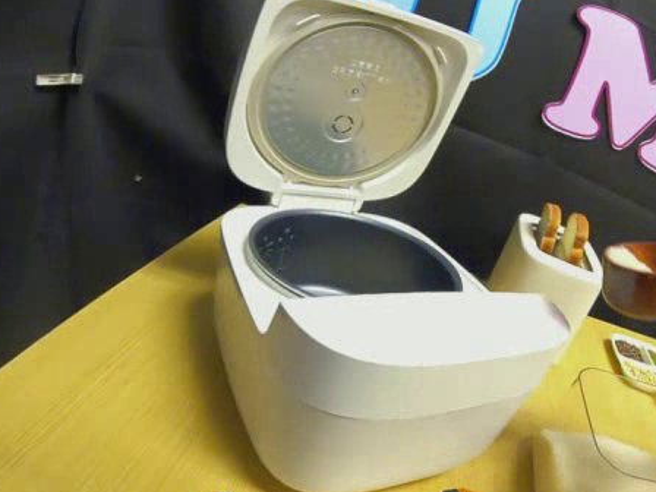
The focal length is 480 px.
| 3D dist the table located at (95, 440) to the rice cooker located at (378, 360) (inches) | 9.9 |
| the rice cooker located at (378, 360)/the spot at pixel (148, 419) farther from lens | spot at pixel (148, 419) |
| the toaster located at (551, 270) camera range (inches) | 20.9 |
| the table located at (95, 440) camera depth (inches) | 12.4 |
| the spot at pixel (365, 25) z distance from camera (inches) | 15.8 |
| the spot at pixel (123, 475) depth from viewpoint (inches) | 11.5 |
